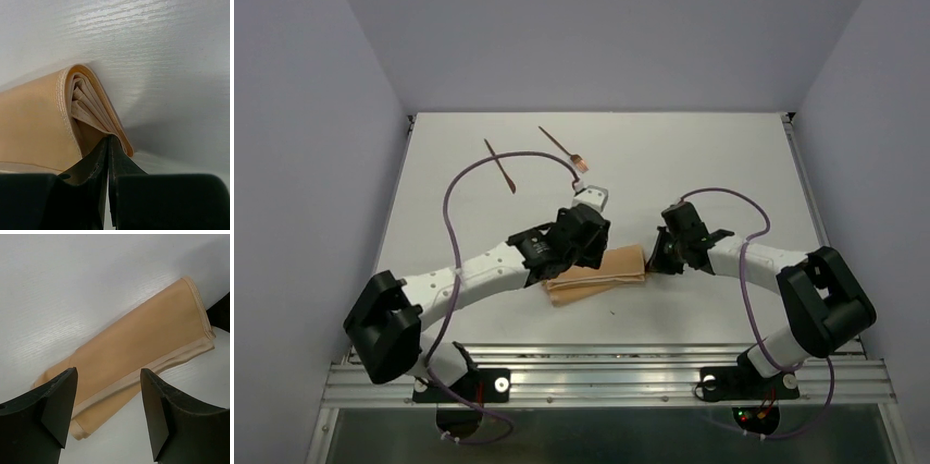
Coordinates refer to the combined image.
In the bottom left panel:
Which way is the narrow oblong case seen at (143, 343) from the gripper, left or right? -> right
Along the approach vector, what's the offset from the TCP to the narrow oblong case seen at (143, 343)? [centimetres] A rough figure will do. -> 8 cm
